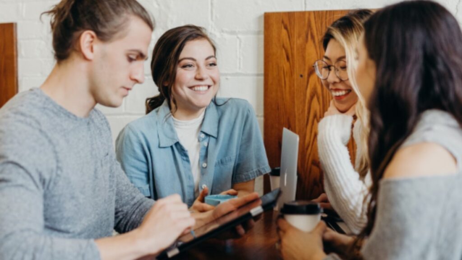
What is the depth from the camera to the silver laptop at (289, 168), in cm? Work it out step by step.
Edge pixels: (285, 127), (279, 208)
Real size parallel to the image plane ~ 20.7 cm
Apparent size = sqrt((285 - 279)**2 + (208 - 127)**2) = 81 px
Focal length ~ 510 px
Distance from the camera = focal length * real size / apparent size = 510 * 20.7 / 81 = 130.3 cm
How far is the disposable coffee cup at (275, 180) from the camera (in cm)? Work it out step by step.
Edge pixels: (275, 167), (274, 189)
Real size parallel to the image plane ~ 6.7 cm
Apparent size = sqrt((275 - 274)**2 + (189 - 167)**2) = 22 px
Distance from the camera = focal length * real size / apparent size = 510 * 6.7 / 22 = 155.3 cm
